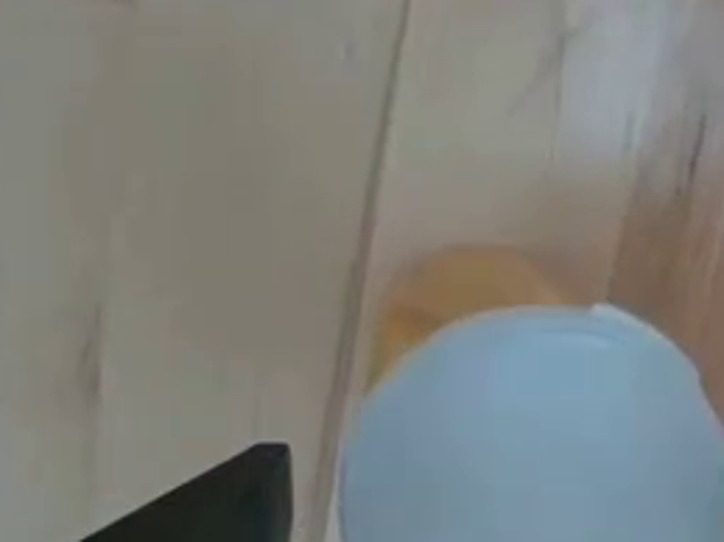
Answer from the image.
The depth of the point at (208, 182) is 15.9 centimetres.
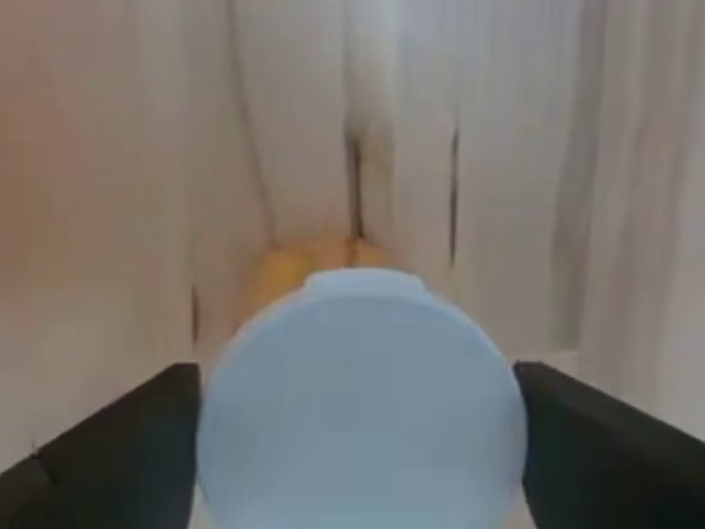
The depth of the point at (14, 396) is 15.8 centimetres.
